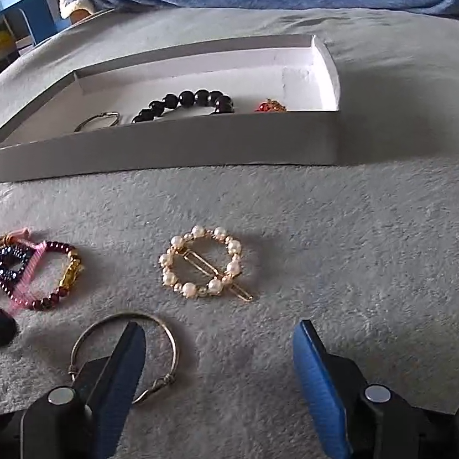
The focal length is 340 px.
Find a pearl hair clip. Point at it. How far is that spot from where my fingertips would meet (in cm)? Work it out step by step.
Where the fingertips would meet: pixel (218, 340), depth ≈ 12.9 cm
Pearl hair clip: pixel (181, 245), depth ≈ 16.8 cm
Ahead = object depth - fingertip depth = 16.8 - 12.9 = 3.9 cm
Right of the fingertips ≈ -1.8 cm
Down from the fingertips ≈ -3.7 cm
Straight-line distance = sqrt(ahead^2 + right^2 + down^2) = sqrt(3.9^2 + (-1.8)^2 + (-3.7)^2) = 5.7 cm
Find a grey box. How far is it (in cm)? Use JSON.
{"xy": [292, 70], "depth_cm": 30.1}
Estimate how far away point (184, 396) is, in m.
0.12
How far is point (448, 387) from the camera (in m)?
0.10
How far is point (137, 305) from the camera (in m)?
0.15
